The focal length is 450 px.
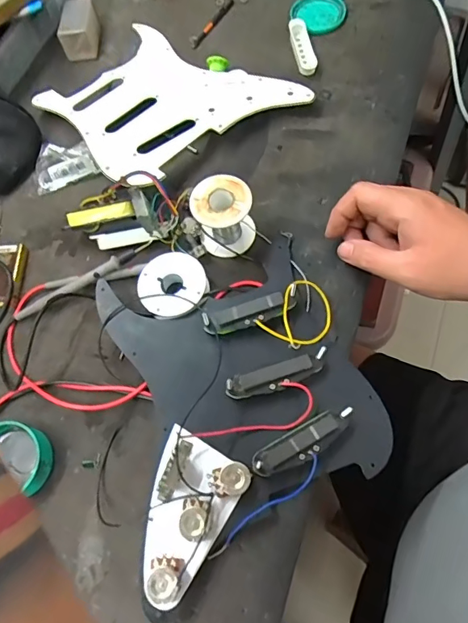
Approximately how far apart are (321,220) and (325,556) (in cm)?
88.6

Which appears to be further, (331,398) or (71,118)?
(71,118)

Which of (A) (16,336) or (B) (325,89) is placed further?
(B) (325,89)

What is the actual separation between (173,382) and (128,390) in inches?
1.80

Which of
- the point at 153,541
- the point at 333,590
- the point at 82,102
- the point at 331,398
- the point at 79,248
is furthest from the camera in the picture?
the point at 333,590

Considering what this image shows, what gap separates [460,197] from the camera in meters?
1.293

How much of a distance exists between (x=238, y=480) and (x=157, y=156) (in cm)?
31.3

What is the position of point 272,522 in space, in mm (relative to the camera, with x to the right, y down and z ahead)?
(29, 160, 340)

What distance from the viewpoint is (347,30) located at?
0.526 m

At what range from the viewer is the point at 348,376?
376 mm

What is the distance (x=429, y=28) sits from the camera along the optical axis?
52.8 cm

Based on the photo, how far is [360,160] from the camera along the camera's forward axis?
0.457 m

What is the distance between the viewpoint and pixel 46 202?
19.11 inches

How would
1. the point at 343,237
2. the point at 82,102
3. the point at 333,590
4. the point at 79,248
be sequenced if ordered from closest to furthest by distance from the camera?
the point at 343,237
the point at 79,248
the point at 82,102
the point at 333,590

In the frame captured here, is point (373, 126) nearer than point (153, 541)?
No

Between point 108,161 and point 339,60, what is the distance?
287 mm

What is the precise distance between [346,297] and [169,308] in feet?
0.521

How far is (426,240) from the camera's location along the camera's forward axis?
13.97 inches

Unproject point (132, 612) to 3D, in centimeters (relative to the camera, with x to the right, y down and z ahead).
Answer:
(-7.5, 22.2, 33.2)

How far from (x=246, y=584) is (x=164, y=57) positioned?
0.547 metres

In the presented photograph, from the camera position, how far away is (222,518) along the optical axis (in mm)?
333

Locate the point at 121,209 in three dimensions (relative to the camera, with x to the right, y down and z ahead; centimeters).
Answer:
(-10.7, -9.6, 42.5)

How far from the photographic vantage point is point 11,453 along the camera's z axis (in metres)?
0.383
